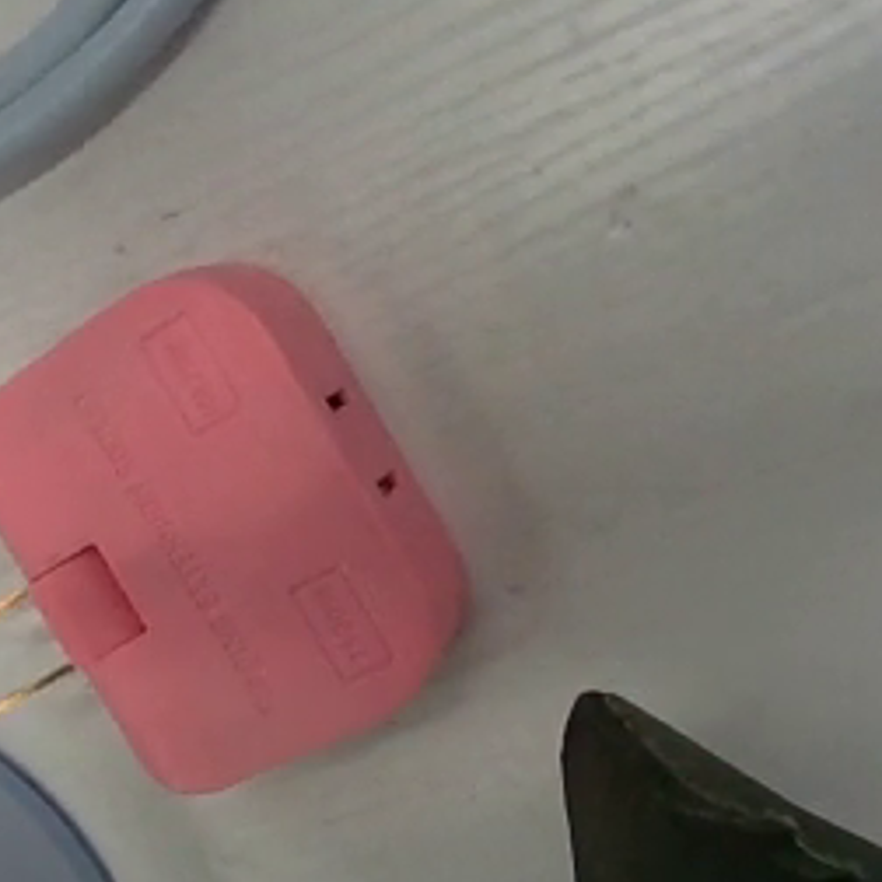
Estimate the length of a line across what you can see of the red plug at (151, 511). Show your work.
Physical size ≈ 6.4 cm
Opposite edges: (54, 347), (295, 754)
Size in the image = sqrt((295 - 54)^2 + (754 - 347)^2) = 473 px
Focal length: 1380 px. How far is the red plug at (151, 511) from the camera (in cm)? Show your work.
Distance from the camera = focal length * physical size / size in the image = 1380 * 6.4 / 473 = 18.7 cm
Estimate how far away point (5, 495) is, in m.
0.194
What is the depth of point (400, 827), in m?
0.204
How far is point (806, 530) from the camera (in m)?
0.167
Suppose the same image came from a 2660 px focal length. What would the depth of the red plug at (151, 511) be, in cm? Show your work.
Distance from the camera = focal length * physical size / size in the image = 2660 * 6.4 / 473 = 36.0 cm
